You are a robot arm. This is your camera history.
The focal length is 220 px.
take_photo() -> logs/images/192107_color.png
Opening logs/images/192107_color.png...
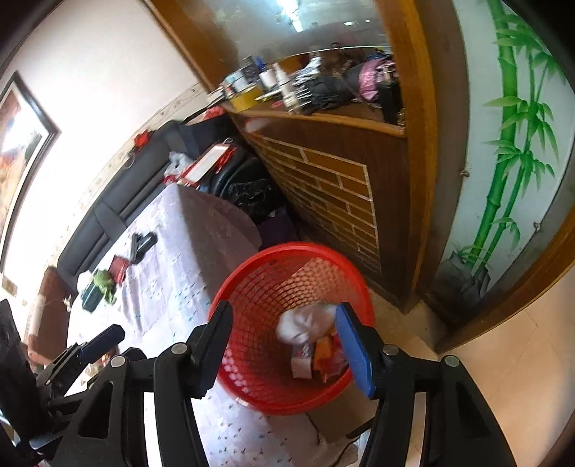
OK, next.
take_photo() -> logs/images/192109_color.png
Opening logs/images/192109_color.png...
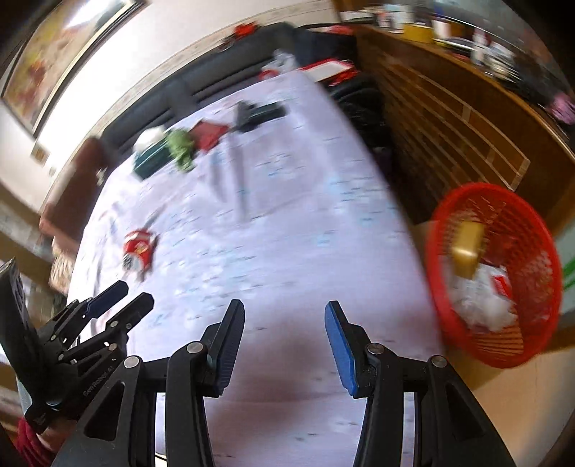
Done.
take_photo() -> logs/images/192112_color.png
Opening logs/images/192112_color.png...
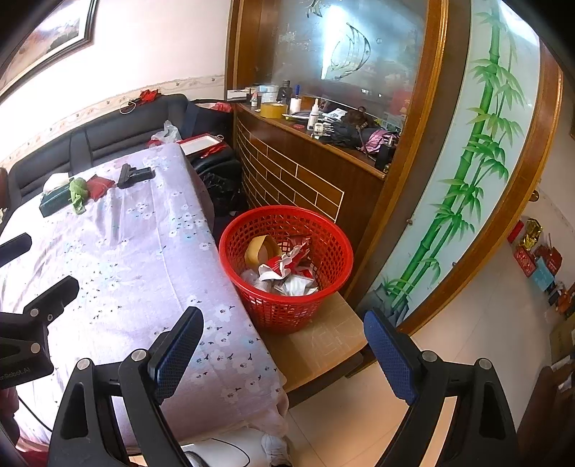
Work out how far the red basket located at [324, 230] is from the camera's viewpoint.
The camera is 40.3 centimetres from the red basket located at [324, 230].
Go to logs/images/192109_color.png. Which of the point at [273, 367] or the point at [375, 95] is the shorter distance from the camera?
The point at [273, 367], by the look of it.
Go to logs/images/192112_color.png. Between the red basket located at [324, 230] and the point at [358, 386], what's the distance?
Just about 85.5 centimetres.
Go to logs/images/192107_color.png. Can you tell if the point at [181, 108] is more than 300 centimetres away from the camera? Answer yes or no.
No.
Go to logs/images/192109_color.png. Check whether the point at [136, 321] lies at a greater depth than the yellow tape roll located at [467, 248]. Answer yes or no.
No.
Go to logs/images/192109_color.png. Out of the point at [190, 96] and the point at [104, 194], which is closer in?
That would be the point at [104, 194].
